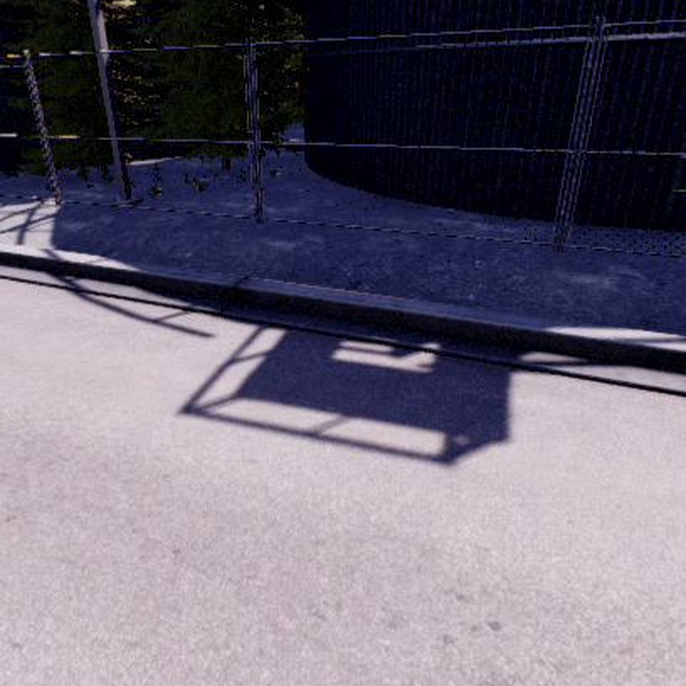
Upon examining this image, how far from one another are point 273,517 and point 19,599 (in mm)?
1614

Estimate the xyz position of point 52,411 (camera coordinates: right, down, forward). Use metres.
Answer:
(-2.71, 0.63, 4.81)

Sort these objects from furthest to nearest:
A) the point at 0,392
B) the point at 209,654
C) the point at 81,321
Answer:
the point at 81,321, the point at 0,392, the point at 209,654

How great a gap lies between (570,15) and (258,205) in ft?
19.7

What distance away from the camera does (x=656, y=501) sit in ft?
13.2

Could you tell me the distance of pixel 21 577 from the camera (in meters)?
3.24

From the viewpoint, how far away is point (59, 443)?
4.40 metres

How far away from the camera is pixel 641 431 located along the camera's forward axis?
4754 millimetres

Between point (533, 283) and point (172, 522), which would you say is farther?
point (533, 283)

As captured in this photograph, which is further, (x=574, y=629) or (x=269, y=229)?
(x=269, y=229)

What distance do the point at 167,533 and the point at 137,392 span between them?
1907 mm

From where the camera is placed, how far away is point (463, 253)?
864 cm

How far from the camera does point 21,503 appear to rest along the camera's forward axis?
3782 mm

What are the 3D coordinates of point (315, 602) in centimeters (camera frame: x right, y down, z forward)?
(-18, 151, 319)

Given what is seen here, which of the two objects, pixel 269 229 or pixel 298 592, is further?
pixel 269 229

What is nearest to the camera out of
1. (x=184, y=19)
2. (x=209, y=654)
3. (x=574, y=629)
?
(x=209, y=654)

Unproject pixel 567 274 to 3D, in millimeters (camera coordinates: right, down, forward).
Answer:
(3090, -970, 7814)

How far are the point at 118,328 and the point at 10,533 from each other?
3219mm

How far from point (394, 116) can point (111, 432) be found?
9.27m

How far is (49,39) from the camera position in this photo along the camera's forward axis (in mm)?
12936

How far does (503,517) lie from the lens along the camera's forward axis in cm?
385

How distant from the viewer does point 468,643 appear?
3028mm

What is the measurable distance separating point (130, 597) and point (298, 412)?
2.11m
